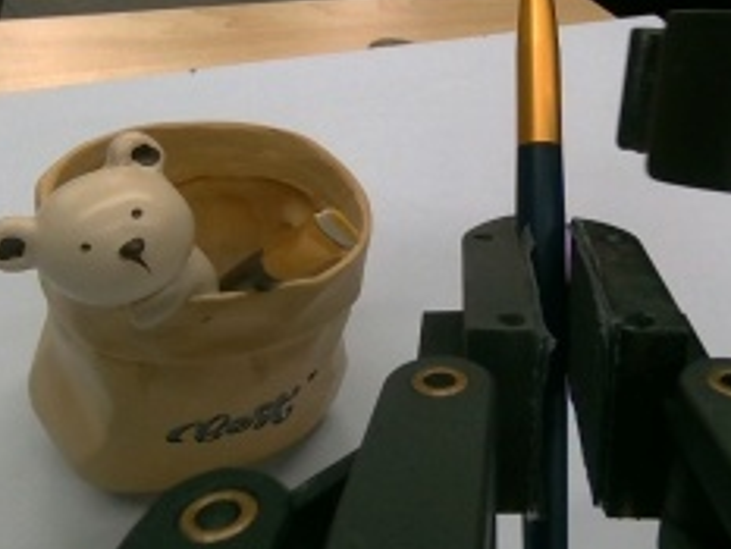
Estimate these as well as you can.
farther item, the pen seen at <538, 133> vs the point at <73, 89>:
The point at <73, 89>
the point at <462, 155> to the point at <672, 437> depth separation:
0.277 m
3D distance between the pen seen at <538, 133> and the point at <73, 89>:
0.288 m
